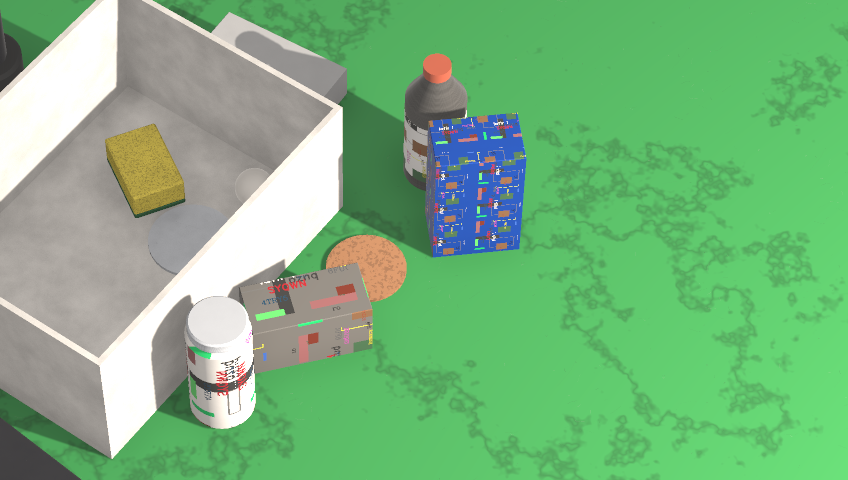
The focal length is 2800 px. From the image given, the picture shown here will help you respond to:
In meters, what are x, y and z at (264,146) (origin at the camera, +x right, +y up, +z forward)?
(-0.174, 0.102, 3.046)

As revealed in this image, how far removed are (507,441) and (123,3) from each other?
63.6cm

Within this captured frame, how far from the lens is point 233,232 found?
2828 mm

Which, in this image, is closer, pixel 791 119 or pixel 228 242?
pixel 228 242

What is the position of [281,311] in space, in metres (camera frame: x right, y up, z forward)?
(-0.146, -0.073, 2.872)

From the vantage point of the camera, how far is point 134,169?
9.908 ft

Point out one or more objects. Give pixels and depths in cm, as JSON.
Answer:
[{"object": "box", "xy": [308, 317], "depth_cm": 286.9}, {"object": "sponge", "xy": [145, 170], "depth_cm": 302.0}]

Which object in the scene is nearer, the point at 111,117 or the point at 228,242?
the point at 228,242

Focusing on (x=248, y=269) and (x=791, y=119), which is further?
(x=791, y=119)

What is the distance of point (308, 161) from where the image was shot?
290.3cm

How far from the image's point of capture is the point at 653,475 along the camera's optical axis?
112.15 inches

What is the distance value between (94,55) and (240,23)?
0.624ft

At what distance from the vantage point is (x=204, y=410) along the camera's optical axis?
9.333 feet

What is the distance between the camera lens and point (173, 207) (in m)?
3.036

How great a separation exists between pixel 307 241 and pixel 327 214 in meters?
0.038

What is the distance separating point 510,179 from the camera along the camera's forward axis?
2.913m

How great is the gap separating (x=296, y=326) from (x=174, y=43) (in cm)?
36.2

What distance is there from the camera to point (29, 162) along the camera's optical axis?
3.027 m
